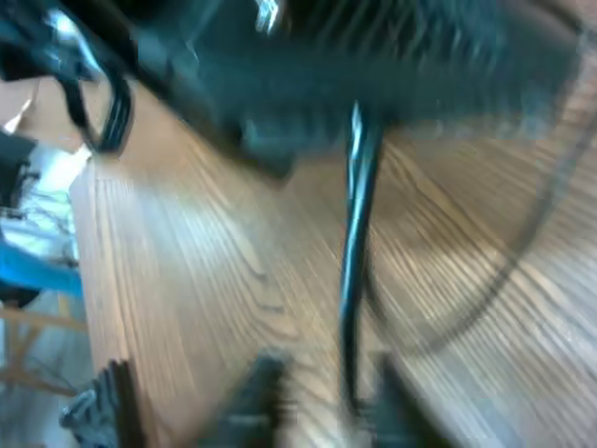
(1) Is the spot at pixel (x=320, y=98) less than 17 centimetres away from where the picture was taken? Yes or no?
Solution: Yes
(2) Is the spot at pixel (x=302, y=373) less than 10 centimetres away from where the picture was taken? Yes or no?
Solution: No
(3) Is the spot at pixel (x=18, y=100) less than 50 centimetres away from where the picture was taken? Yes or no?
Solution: No
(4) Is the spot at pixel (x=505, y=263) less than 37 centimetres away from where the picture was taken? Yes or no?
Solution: Yes
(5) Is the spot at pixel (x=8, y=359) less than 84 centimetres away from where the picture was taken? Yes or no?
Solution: No
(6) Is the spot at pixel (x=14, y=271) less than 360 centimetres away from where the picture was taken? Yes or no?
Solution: Yes
